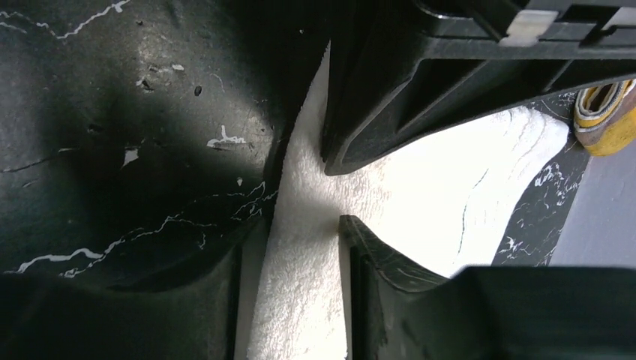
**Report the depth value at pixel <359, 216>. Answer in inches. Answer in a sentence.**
From where the picture was taken, pixel <359, 216> is about 7.1 inches away.

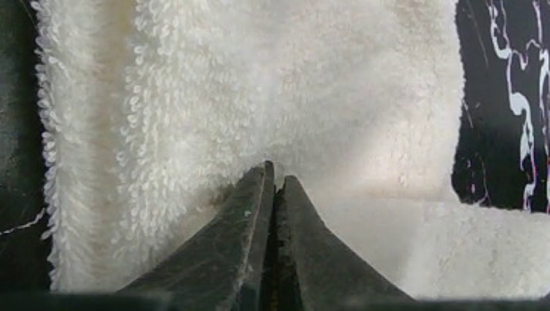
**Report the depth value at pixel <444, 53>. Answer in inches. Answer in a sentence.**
From where the picture was taken, pixel <444, 53> is about 7.6 inches away.

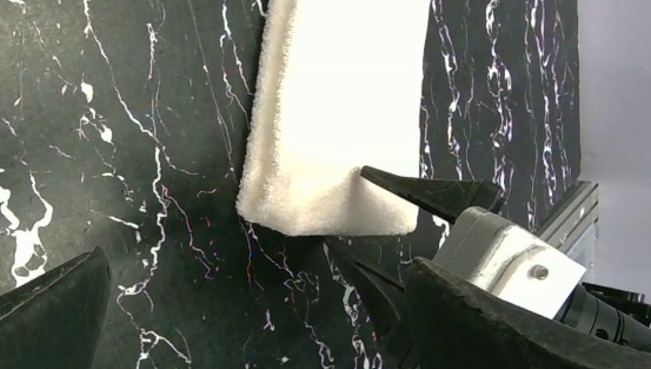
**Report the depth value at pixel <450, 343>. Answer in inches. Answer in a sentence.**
From where the picture was taken, pixel <450, 343> is about 4.5 inches away.

